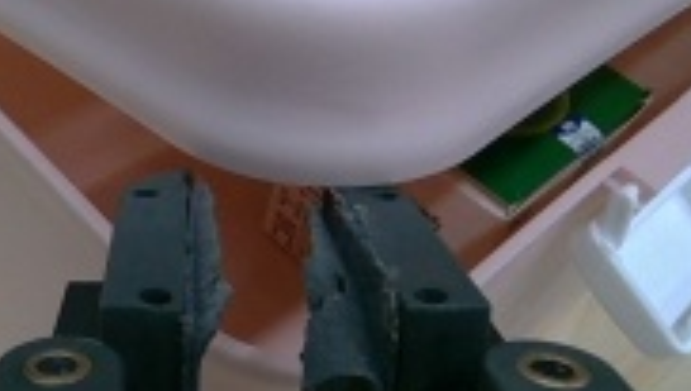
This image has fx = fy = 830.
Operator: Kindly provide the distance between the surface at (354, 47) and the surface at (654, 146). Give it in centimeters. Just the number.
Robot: 10.8
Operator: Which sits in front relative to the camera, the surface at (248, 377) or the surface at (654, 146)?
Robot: surface at (248, 377)
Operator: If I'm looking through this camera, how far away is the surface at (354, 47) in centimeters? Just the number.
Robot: 9.2
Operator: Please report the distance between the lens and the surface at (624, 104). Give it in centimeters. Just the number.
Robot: 27.2
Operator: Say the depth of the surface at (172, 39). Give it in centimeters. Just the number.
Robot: 9.7
